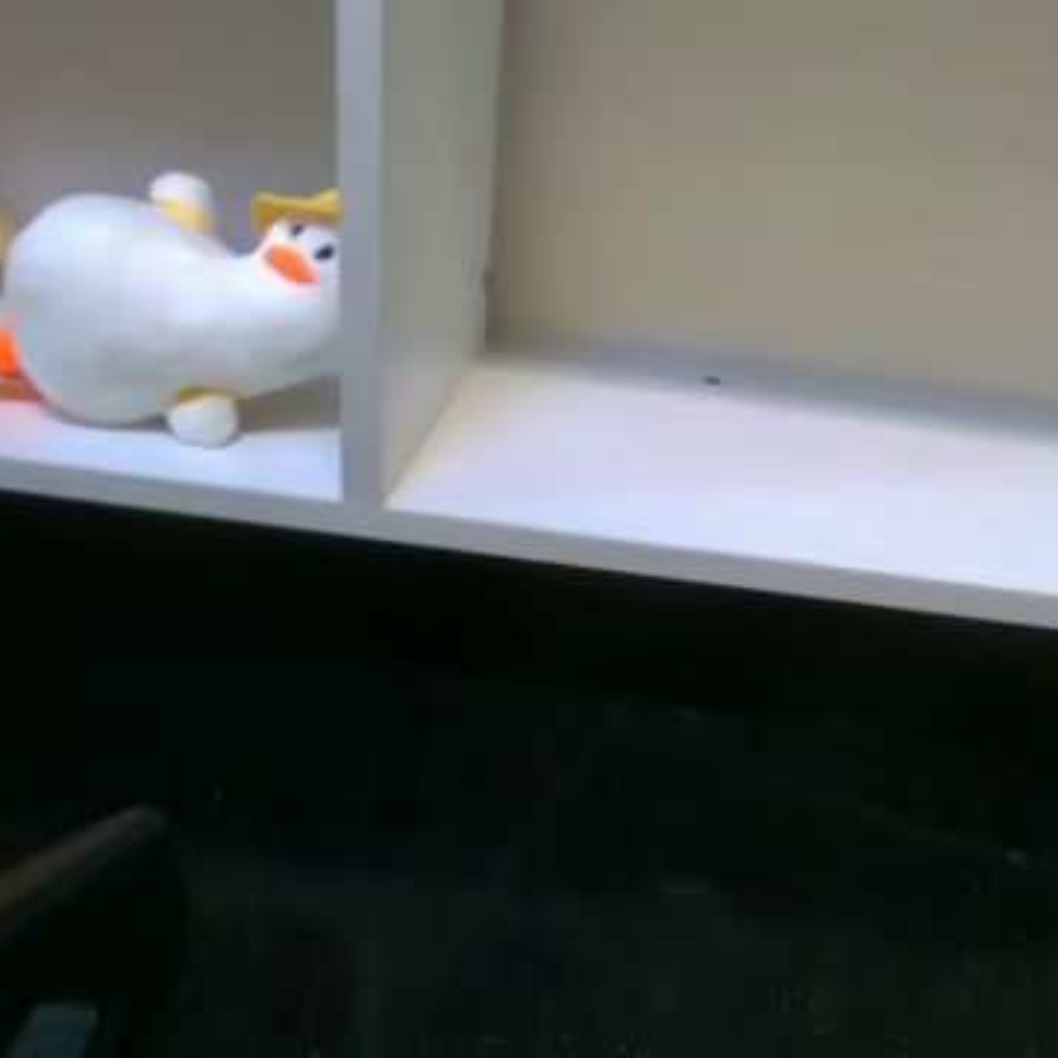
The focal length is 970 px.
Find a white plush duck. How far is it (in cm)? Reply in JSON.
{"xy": [163, 324], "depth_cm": 30.6}
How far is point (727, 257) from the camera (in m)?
0.465
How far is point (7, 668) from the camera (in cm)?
35.0
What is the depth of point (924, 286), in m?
0.468
